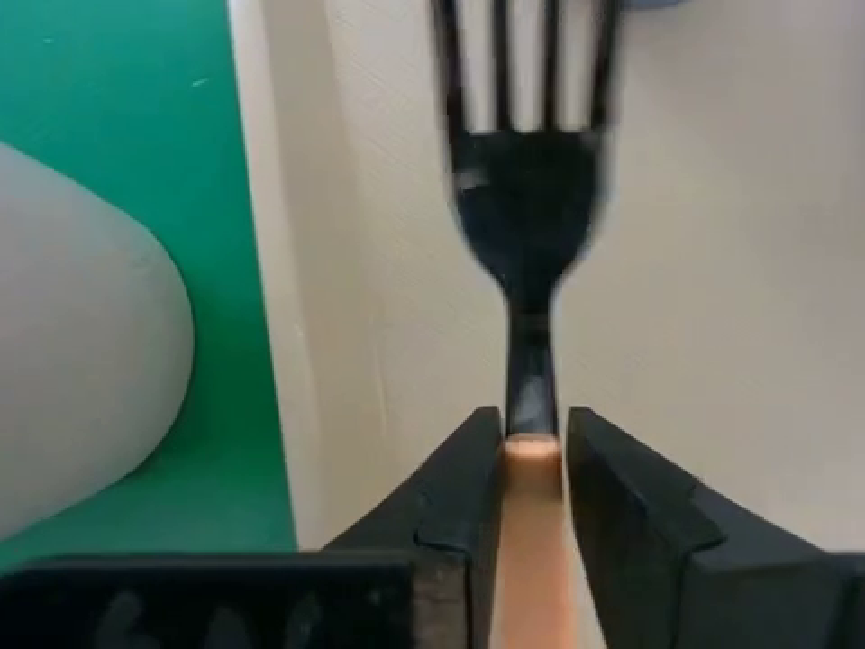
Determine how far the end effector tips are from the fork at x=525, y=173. Roughly 47 millimeters
